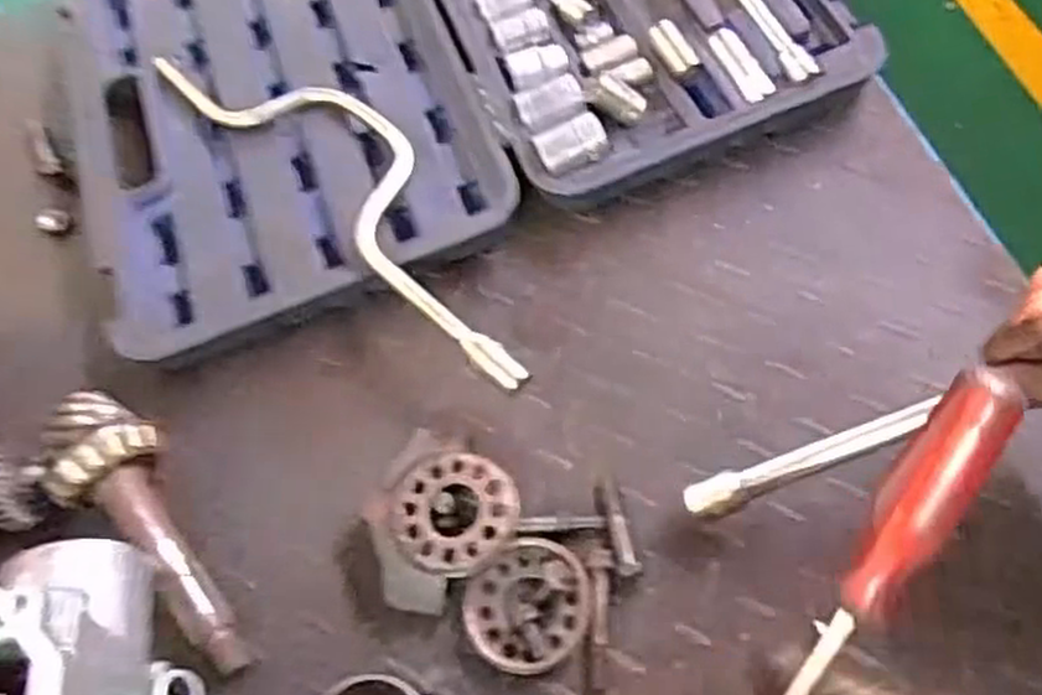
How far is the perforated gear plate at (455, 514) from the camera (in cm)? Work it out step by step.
Endpoints: (389, 514), (521, 514)
Actual size ≈ 7.5 cm
Apparent size = 521 - 389 = 132 px
Focal length ≈ 910 px
Depth = focal length · actual size / apparent size = 910 · 7.5 / 132 = 51.7 cm
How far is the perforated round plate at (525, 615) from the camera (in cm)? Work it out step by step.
Endpoints: (525, 537), (525, 677)
Actual size ≈ 7.8 cm
Apparent size = 677 - 537 = 140 px
Depth = focal length · actual size / apparent size = 910 · 7.8 / 140 = 50.7 cm
